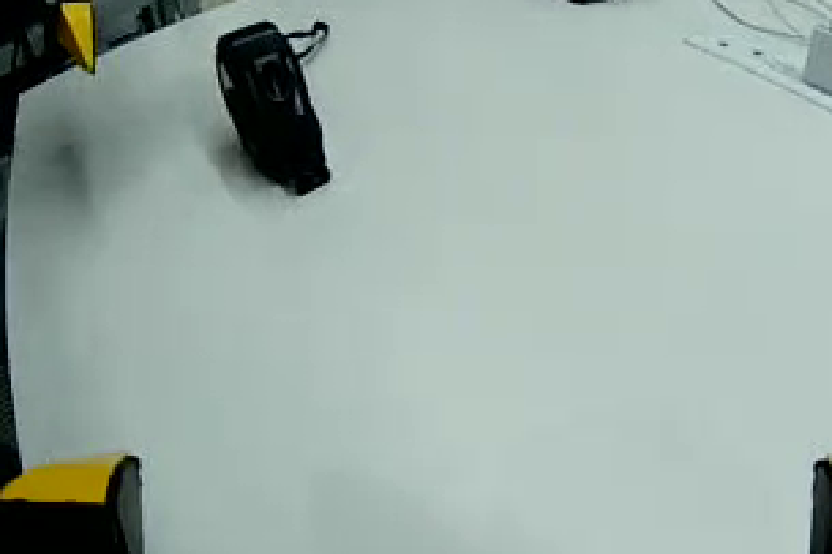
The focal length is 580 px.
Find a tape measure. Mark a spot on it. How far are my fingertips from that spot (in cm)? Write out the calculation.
Where the fingertips would meet: at (475, 459), depth ≈ 12.5 cm
Tape measure: at (274, 105), depth ≈ 32.8 cm
Ahead = object depth − fingertip depth = 32.8 − 12.5 = 20.3 cm
Right of the fingertips ≈ -11.3 cm
Down from the fingertips ≈ -11.5 cm
Straight-line distance = √(ahead² + right² + down²) = √(20.3² + (-11.3)² + (-11.5)²) = 25.9 cm
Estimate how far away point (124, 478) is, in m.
0.092
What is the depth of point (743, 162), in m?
0.357
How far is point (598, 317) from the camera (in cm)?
26.5
